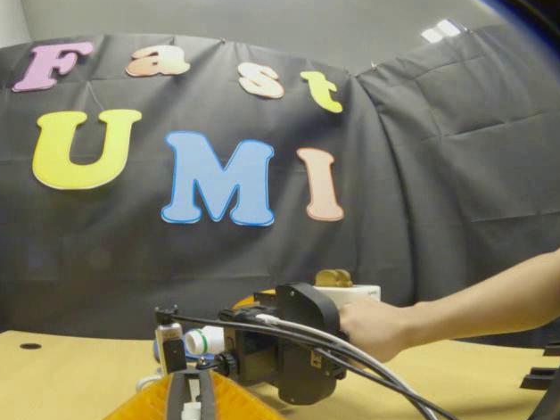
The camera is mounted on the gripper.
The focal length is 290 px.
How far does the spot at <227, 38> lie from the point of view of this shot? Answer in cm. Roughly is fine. 121
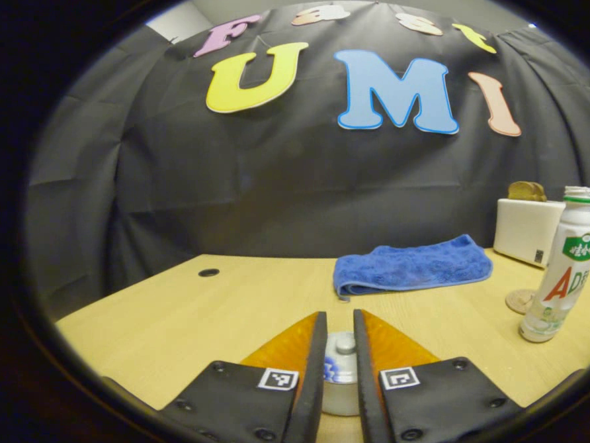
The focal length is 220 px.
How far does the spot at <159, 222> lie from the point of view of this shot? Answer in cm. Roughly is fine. 70
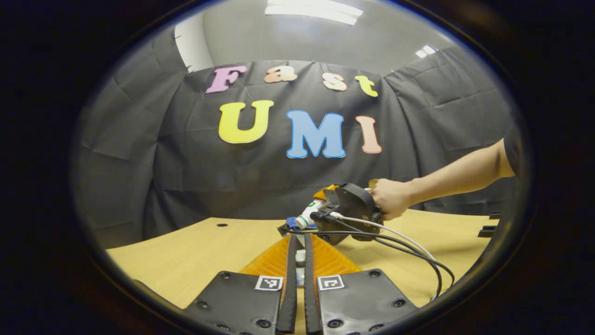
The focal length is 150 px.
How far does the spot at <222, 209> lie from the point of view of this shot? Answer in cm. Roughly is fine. 81
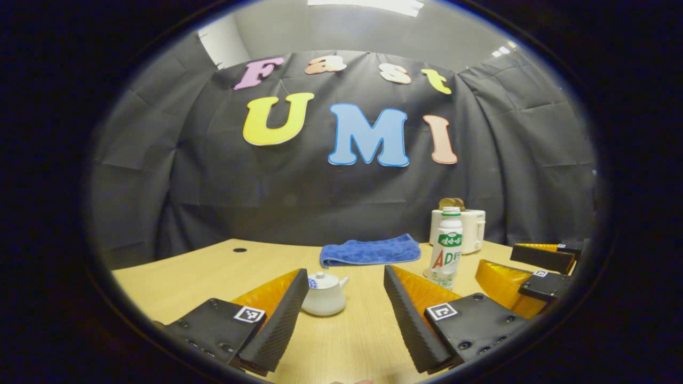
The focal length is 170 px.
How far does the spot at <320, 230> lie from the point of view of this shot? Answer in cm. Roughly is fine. 70
